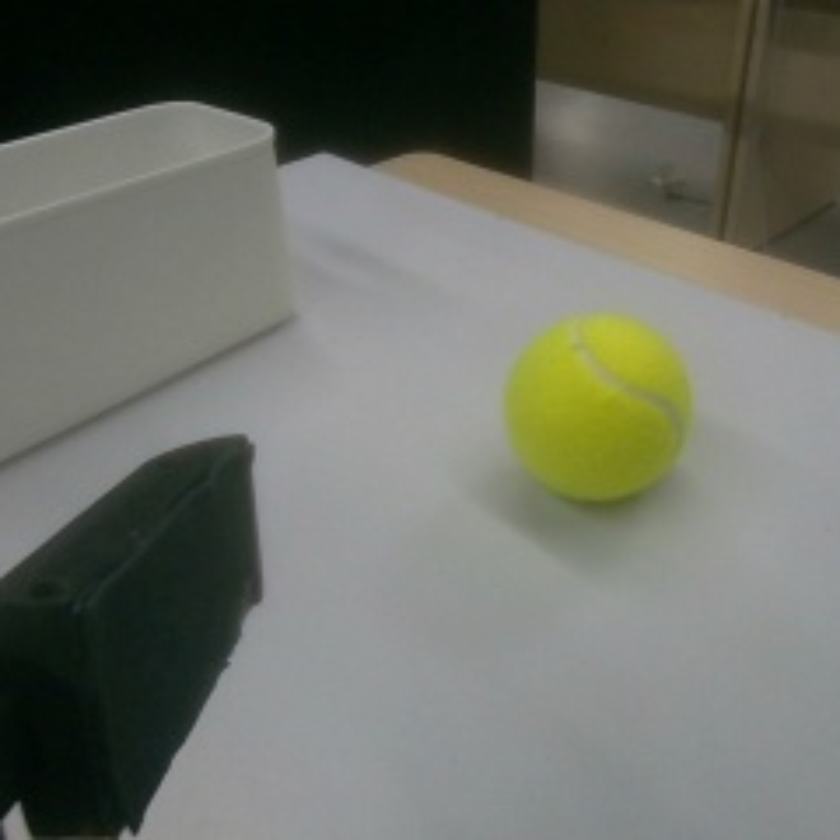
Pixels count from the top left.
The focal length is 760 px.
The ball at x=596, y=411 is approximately 0.06m in width.
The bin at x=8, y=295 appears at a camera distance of 0.29m.
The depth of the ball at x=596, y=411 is 0.25m.
